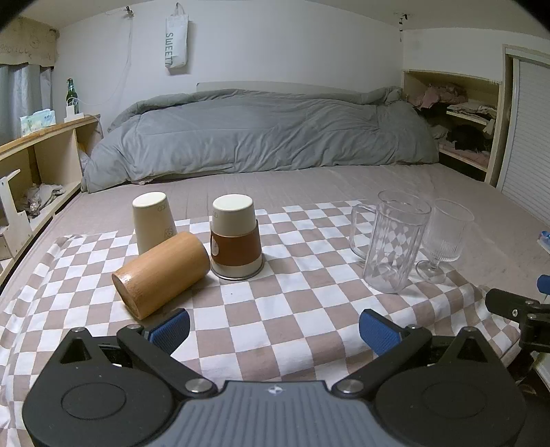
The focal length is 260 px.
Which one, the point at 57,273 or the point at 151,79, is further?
the point at 151,79

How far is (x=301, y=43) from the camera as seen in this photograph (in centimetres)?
109.8

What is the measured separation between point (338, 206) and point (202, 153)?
2.091ft

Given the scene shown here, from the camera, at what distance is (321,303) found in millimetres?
323

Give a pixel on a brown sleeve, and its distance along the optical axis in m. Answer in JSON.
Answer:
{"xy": [235, 240], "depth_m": 0.335}

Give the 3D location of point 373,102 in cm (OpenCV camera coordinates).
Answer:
(62.8, -94.3, 134.6)

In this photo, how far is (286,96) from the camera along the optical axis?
118.4 cm

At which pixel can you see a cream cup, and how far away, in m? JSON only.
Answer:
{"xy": [153, 220], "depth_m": 0.343}

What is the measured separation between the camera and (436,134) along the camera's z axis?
132.4 centimetres

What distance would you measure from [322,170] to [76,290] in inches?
39.47

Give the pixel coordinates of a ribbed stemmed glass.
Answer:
(443, 241)

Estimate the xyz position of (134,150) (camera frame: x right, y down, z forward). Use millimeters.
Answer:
(-552, -400, 850)

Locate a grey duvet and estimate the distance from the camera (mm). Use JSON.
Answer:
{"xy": [258, 131], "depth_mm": 1014}

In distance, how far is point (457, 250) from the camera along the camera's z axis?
1.040ft

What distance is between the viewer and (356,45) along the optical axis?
3.810 feet

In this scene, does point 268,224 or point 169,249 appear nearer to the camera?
point 169,249

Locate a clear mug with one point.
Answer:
[392,241]

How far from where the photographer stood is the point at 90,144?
1031 mm

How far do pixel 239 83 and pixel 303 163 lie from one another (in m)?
0.60

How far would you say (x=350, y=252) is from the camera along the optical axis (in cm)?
41.8

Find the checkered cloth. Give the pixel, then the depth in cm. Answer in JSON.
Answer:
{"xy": [275, 309], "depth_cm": 31.3}

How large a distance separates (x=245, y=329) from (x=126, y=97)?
136.1 centimetres

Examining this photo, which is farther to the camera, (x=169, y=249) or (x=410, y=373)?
(x=169, y=249)
